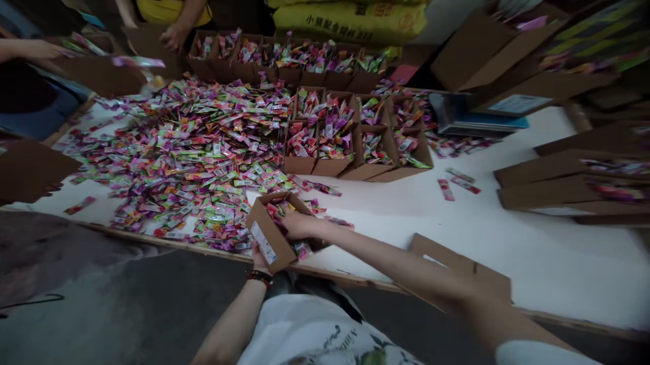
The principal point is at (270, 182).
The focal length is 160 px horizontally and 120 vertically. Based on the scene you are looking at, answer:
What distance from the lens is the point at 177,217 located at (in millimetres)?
601

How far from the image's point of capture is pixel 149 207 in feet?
1.992

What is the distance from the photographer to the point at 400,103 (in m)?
0.604

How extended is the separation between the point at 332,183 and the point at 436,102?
73.9cm

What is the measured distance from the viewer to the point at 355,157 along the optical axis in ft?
1.666

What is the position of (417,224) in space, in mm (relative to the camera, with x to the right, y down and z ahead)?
(559, 210, 604)

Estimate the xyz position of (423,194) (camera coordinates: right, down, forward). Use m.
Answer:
(0.627, 0.067, 0.651)

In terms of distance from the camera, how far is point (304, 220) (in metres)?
0.305

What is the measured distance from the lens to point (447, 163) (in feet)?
2.303

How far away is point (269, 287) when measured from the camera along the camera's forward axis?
40.1 centimetres

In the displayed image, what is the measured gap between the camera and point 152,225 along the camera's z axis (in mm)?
610

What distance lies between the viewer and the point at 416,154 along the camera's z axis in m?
0.543

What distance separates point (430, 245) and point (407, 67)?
1.449 meters

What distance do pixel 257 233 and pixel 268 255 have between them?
0.073m

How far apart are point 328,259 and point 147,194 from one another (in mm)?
768

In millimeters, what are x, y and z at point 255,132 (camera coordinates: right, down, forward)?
(-62, -278, 666)

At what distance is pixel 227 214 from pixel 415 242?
70.1cm

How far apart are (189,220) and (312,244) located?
0.501m
